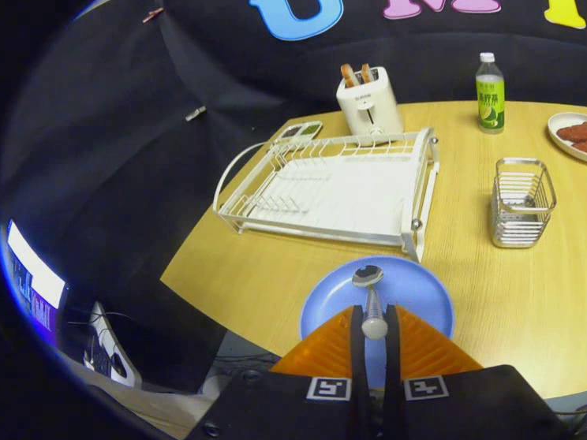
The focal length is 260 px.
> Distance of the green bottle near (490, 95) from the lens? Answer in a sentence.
Seen from the camera, the green bottle near (490, 95) lies at a depth of 33.1 cm.
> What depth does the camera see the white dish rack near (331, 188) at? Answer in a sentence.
In camera coordinates, the white dish rack near (331, 188) has a depth of 49.7 cm.
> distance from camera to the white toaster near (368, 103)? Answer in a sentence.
The white toaster near (368, 103) lies at roughly 45.4 cm from the camera.
